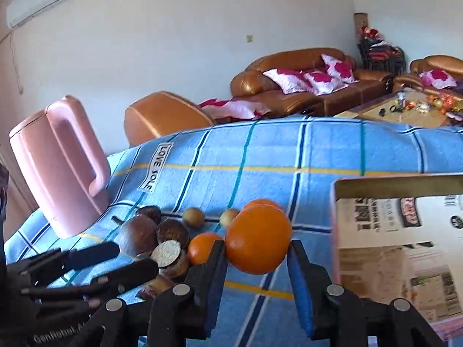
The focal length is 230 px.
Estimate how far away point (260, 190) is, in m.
0.282
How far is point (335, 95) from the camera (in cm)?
203.1
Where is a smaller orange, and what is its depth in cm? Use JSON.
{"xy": [200, 247], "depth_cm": 19.9}
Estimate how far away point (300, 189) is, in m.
0.267
